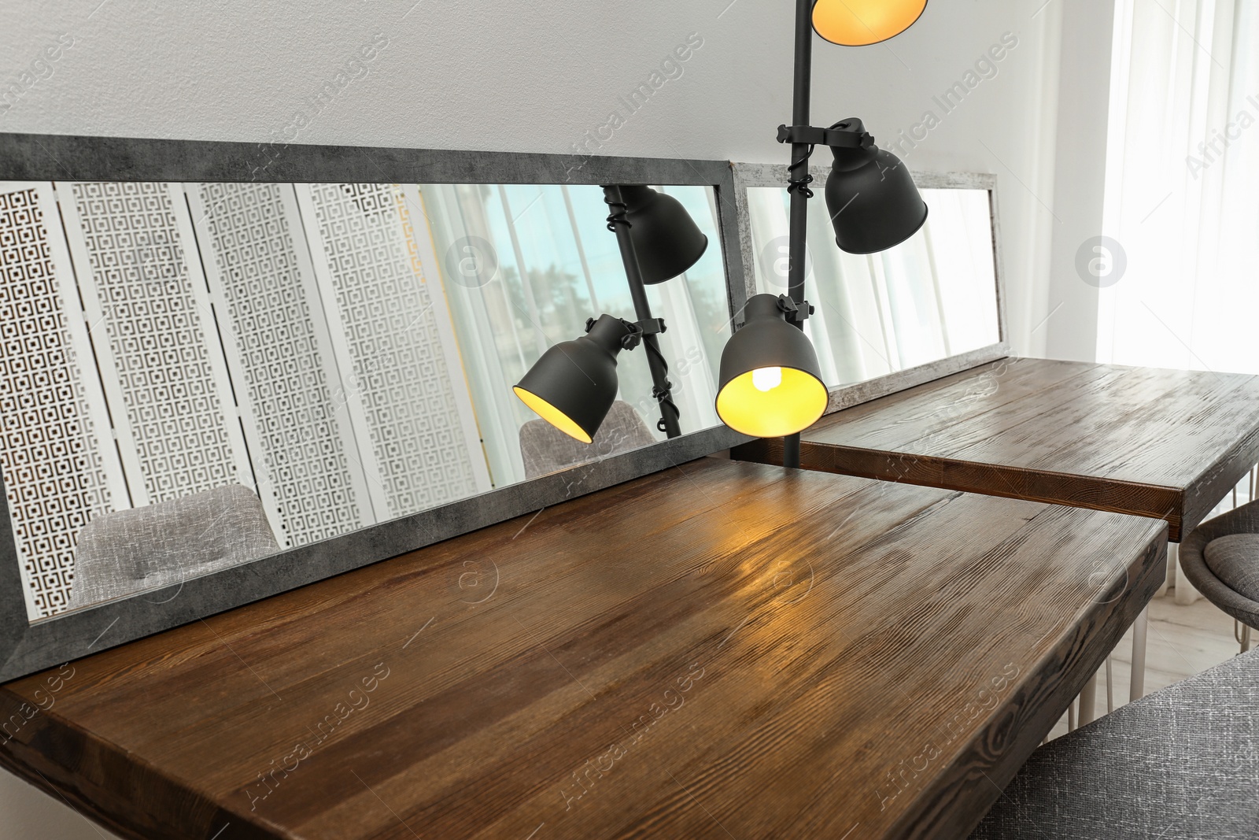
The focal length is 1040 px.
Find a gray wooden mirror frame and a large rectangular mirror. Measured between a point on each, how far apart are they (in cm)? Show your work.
Gray wooden mirror frame: at (910, 373), depth: about 246.6 cm
Large rectangular mirror: at (887, 287), depth: about 241.7 cm
Gap across the image: about 20.8 cm
Depth gap = 246.6 - 241.7 = 4.9 cm
Distance = sqrt(gap across the image^2 + depth gap^2) = sqrt(20.8^2 + 4.9^2) = 21.4 cm
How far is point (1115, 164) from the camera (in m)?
3.31
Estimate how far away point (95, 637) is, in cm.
117.1
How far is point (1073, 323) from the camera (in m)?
3.40
